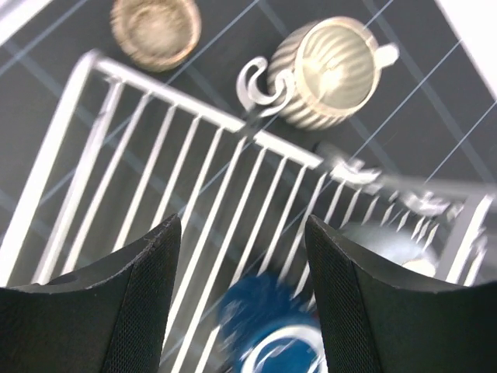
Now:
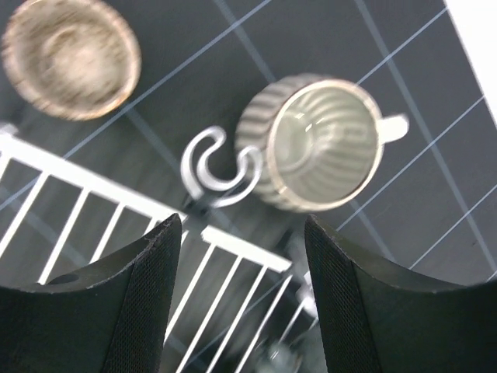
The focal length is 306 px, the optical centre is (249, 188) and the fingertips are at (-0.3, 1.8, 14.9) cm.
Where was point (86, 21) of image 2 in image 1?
[157, 1]
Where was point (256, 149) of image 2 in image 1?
[287, 73]
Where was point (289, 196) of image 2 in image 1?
[315, 106]
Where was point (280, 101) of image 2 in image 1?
[300, 36]
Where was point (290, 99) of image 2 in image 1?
[307, 34]
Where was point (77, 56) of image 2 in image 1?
[151, 28]
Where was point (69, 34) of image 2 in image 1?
[145, 13]
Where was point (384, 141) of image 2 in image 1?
[380, 66]
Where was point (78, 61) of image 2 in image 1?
[152, 31]
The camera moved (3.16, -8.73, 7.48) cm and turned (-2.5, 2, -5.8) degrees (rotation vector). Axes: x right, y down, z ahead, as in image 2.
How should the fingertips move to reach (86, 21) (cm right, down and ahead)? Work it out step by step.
In image 1: (157, 1)
Lens distortion: small
Corrected for the turn = (157, 1) rotated by (2.5, -2, 5.8) degrees = (163, -29)
Shift in x = 163 - 86 = 77 px
Pixels from centre = 163 - 249 = -86 px
Depth = (focal length * move right - pixels from centre * move ahead) / shift = (306 * 3.16 - (-86) * 7.48) / 77 = (966.96 - (-643.28)) / 77 = 1610.24 / 77 = 20.9 cm
Right of the camera ≈ -11.3 cm
Down from the camera ≈ -11.6 cm
Offset = (right, down, depth) - fingertips = (-11.3, -11.6, 20.9) - (-0.3, 1.8, 14.9) = (-11.0, -13.4, 6.0) cm
Between the fingers? no
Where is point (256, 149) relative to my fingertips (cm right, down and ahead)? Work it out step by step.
In image 1: (287, 73)
Lens distortion: small
Corrected for the turn = (287, 73) rotated by (2.5, -2, 5.8) degrees = (289, 62)
Shift in y = 62 - 149 = -87 px
Pixels from centre = 62 - 188 = -126 px
Depth = (focal length * move down - pixels from centre * move ahead) / shift = (306 * (-8.73) - (-126) * 7.48) / (-87) = (-2671.38 - (-942.48)) / (-87) = -1728.9 / (-87) = 19.9 cm
Right of the camera = (x - centre x) * depth / focal length = (256 - 249) * 19.9 / 306 = 0.5 cm
Down from the camera = (y - centre y) * depth / focal length = (149 - 188) * 19.9 / 306 = -2.5 cm
Offset = (right, down, depth) - fingertips = (0.5, -2.5, 19.9) - (-0.3, 1.8, 14.9) = (0.8, -4.3, 5.0) cm
Between the fingers? no
